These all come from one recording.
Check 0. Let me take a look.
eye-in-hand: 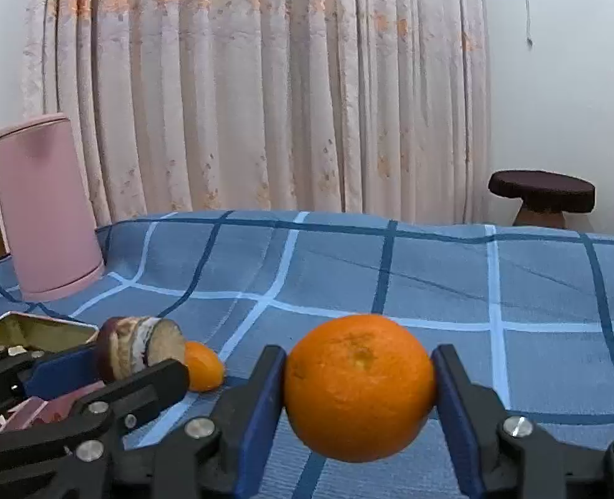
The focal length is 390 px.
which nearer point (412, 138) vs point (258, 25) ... Point (258, 25).
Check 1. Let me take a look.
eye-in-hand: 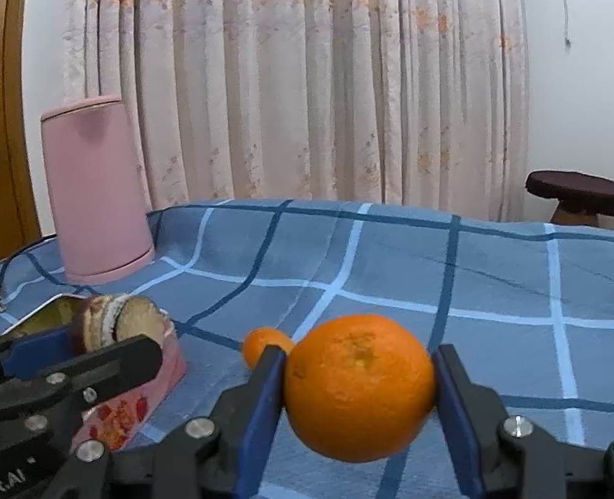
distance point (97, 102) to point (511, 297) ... 50.2 centimeters.
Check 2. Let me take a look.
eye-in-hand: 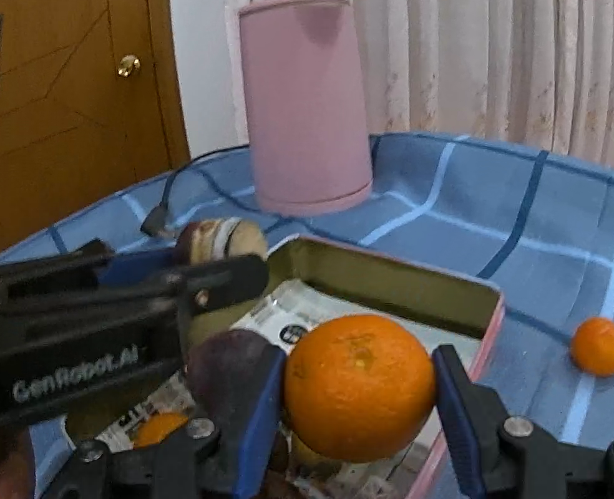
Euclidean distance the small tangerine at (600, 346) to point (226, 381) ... 20.2 centimeters.
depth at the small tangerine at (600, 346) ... 16.5 centimeters.
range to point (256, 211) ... 42.2 centimeters.
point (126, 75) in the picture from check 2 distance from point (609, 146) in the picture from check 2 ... 200.1 centimeters.
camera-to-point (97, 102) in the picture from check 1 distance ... 38.9 centimeters.
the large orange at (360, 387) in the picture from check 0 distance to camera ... 9.4 centimeters.
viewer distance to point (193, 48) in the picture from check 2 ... 92.8 centimeters.
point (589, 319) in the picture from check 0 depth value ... 26.0 centimeters.
